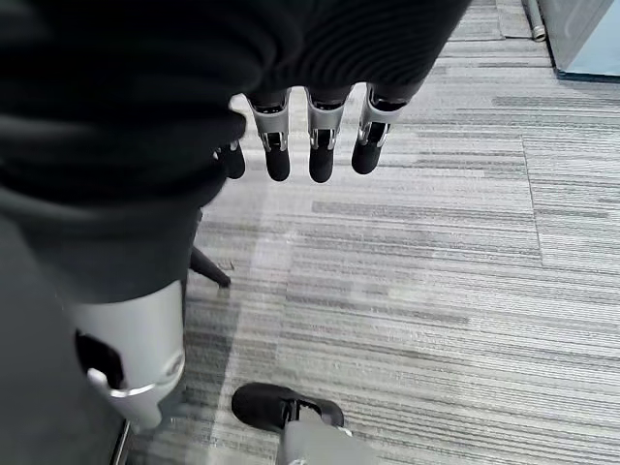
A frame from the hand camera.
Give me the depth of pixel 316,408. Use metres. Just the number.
0.486

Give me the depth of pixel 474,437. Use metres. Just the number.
0.484

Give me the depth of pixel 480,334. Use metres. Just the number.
0.534

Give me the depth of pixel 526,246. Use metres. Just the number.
0.576

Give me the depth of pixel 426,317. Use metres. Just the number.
0.557

